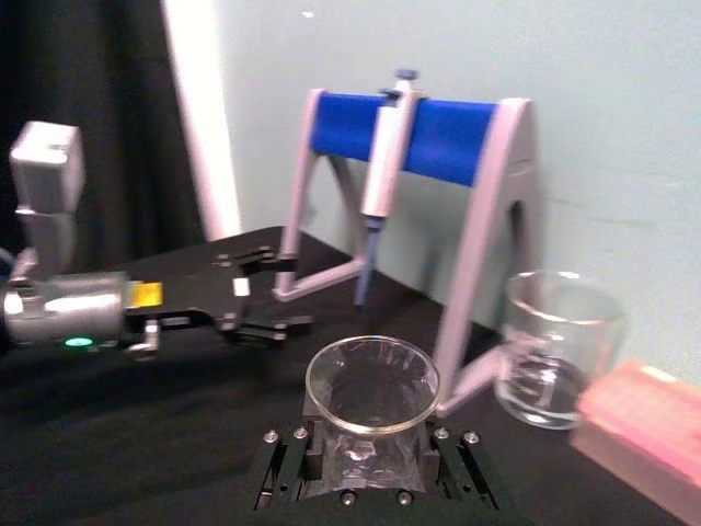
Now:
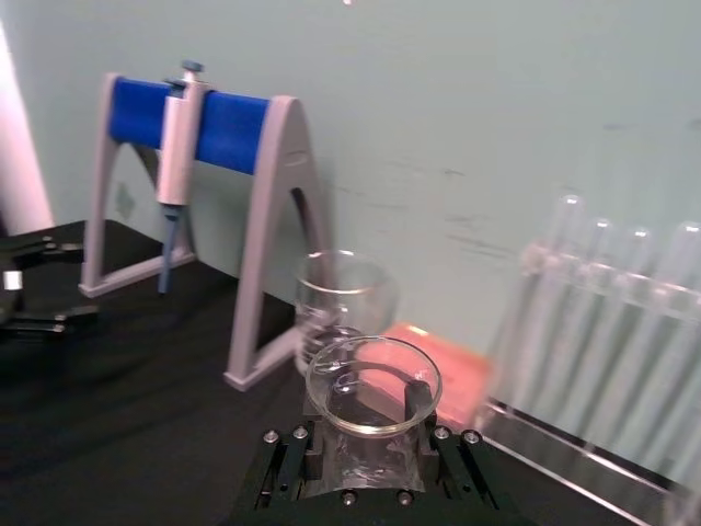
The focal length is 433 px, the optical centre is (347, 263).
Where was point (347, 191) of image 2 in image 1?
[567, 203]
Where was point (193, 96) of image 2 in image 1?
[407, 106]
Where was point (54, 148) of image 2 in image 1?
[248, 162]
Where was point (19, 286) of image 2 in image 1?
[246, 293]
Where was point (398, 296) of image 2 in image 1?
[626, 329]
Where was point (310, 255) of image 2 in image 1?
[520, 274]
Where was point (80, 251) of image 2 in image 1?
[294, 261]
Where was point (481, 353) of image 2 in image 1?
out of view
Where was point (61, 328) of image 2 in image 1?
[282, 336]
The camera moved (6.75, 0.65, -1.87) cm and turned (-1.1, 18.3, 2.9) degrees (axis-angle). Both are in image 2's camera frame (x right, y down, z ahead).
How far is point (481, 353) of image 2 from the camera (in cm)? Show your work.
Same point in image 1: out of view, so can't triangulate
Estimated depth: about 43.3 cm
